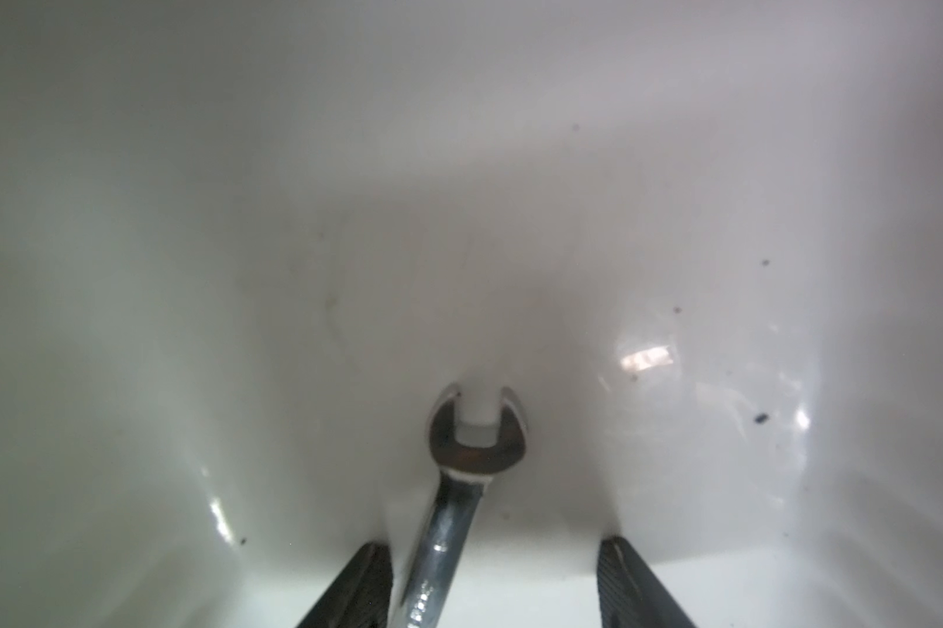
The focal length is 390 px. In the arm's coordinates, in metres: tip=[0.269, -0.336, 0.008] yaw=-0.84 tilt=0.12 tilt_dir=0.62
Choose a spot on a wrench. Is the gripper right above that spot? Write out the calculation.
Wrench: pixel (475, 462)
Where the gripper would land: (499, 557)
Error right in the image ≈ -0.005 m
Error up in the image ≈ 0.031 m
Image right, in the arm's axes = (cos(yaw), sin(yaw)) = (cos(-0.84), sin(-0.84)) = (0.667, -0.745)
Image up, in the arm's axes = (-sin(yaw), cos(yaw)) = (0.745, 0.667)
Move = error right × image right + error up × image up = -0.005 × (0.667, -0.745) + 0.031 × (0.745, 0.667) = (0.020, 0.024) m
New position = tip + move = (0.269, -0.336) + (0.020, 0.024) = (0.289, -0.312) m
Length of the move = √(0.020² + 0.024²) = 0.031 m
Lined up (within 0.02 m)? 0.031 ≥ 0.02, so no
